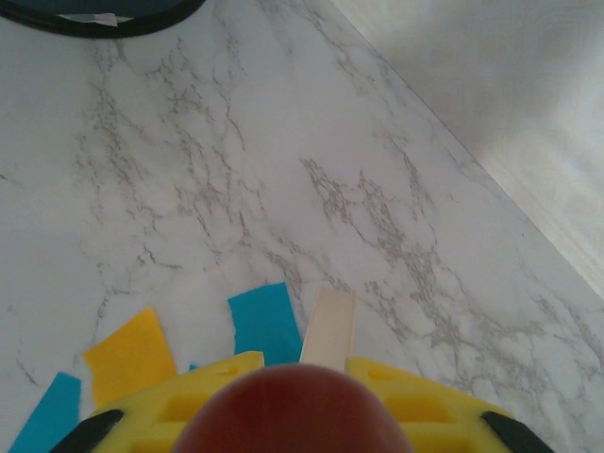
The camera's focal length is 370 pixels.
Q: Camera-to-teal scrap at x=265, y=322 range? (in centimeters) Reply in plain English.
A: Roughly 25.9 centimeters from the viewpoint.
Q: From the camera's point of view, which is nearer: the point at x=308, y=159 or the point at x=92, y=333? Reply in plain English.
A: The point at x=92, y=333 is closer to the camera.
Q: Now determine: the point at x=61, y=62 or the point at x=70, y=381, which is farther from the camera? Reply in plain English.
A: The point at x=61, y=62 is the farther one.
Q: Estimate the camera's range to the yellow scrap at x=128, y=357. (in centimeters) Reply in plain English.
A: Roughly 22.4 centimeters from the viewpoint.
Q: Looking at this photo, what's the depth of the point at x=145, y=421? (in centimeters) Reply in plain English.
A: It's 6.1 centimeters away.
Q: I'd like the distance from the camera to the point at x=494, y=174. (in centimeters) Reply in plain English.
A: About 38.4 centimeters.
